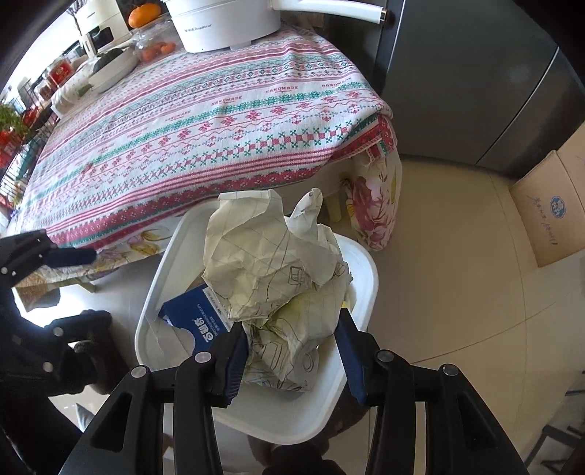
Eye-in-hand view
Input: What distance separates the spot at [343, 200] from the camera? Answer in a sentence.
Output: Seen from the camera, the spot at [343, 200] lies at a depth of 44.9 cm.
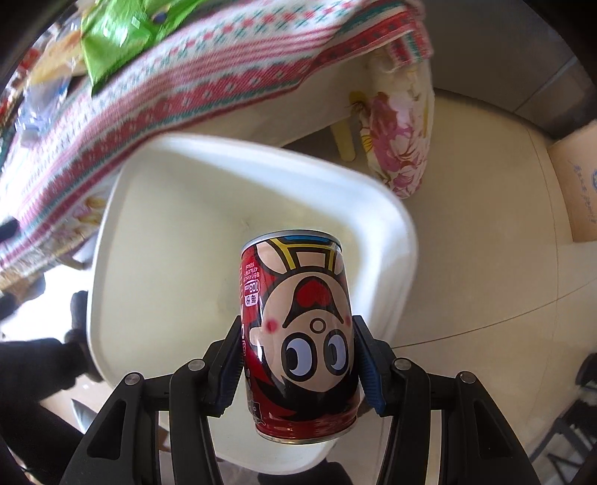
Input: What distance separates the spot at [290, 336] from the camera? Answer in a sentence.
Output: Seen from the camera, the spot at [290, 336] lies at a depth of 8.1 cm.
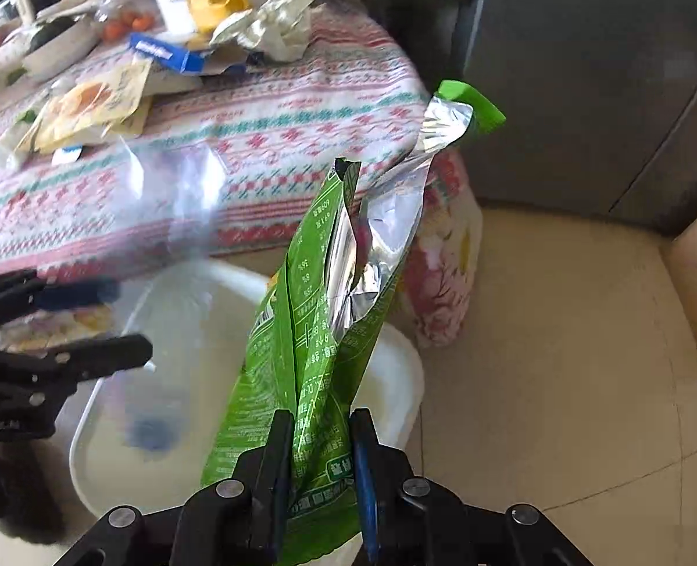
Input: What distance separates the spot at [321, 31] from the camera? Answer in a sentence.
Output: Seen from the camera, the spot at [321, 31] lies at a depth of 36.1 cm.
